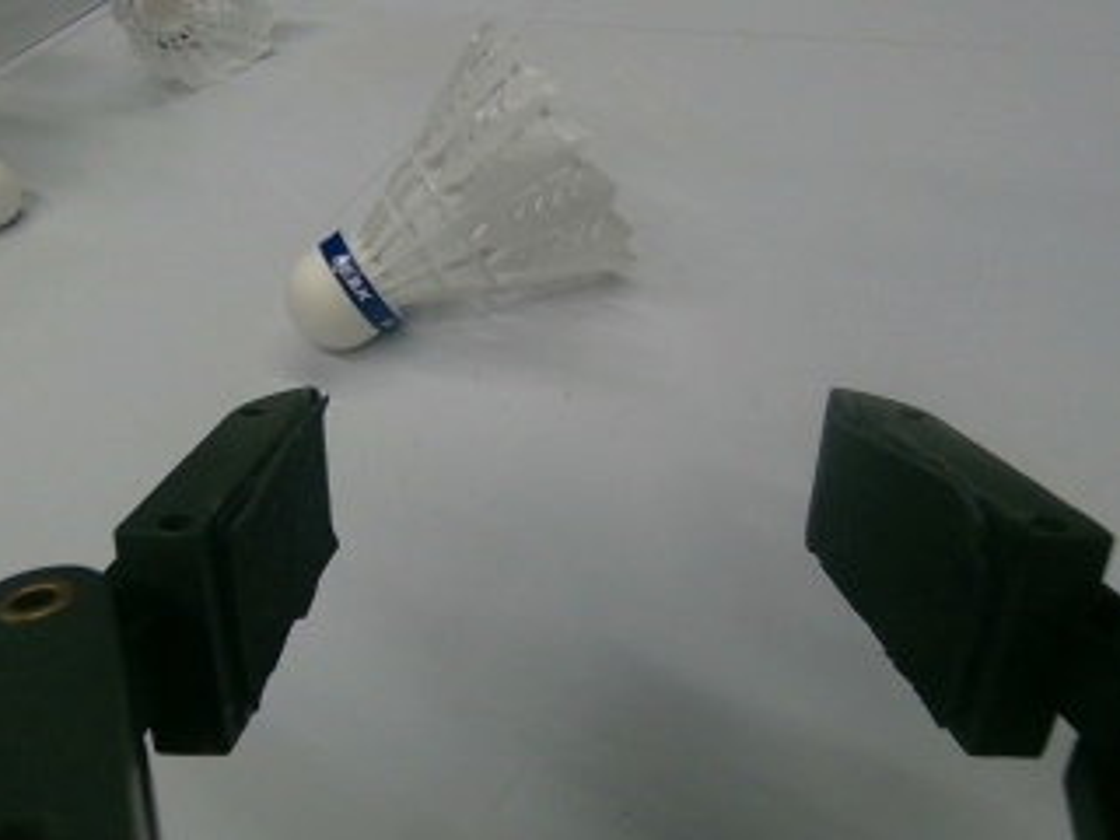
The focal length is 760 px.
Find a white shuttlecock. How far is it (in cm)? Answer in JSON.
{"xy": [197, 40], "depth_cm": 31.3}
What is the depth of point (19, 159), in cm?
29.5
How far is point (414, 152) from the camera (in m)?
0.174
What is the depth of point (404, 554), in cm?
15.2
